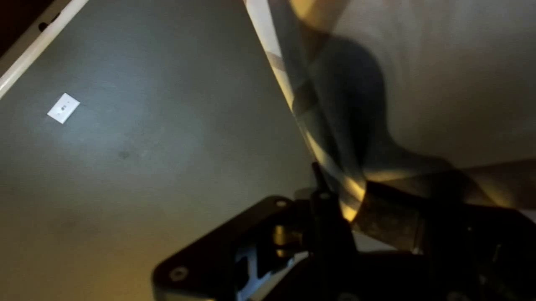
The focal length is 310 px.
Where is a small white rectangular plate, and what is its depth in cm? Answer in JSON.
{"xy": [63, 109], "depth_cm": 134.3}
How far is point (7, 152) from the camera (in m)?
1.30
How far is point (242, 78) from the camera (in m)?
1.50
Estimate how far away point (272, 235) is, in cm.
12.0
